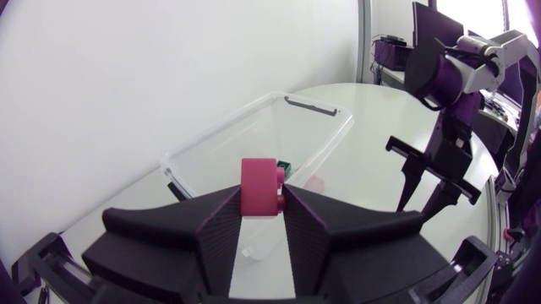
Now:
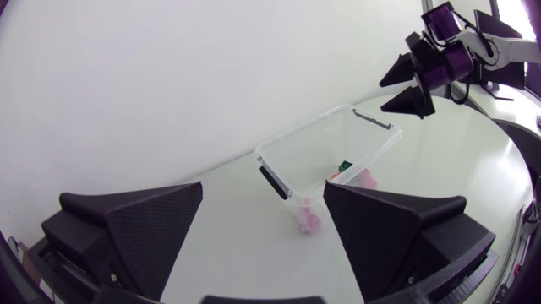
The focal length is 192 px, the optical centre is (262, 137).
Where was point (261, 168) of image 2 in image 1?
[170, 185]
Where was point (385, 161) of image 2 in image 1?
[327, 155]
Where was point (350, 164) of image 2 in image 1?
[287, 164]
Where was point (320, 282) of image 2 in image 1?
out of view
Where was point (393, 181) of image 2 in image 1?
[342, 177]
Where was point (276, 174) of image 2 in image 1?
[189, 192]
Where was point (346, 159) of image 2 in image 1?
[280, 158]
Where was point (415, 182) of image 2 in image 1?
[368, 175]
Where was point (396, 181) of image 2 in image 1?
[346, 176]
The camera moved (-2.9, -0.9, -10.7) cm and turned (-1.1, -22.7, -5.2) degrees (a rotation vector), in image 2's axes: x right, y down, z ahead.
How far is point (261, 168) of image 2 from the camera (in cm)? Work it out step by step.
Match in image 1: (170, 185)
Lens distortion: too large to triangulate
Depth by eye ≈ 37.5 cm
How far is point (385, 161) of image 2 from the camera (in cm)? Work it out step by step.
Match in image 1: (327, 155)
Lens distortion: too large to triangulate
Depth by eye ≈ 49.0 cm
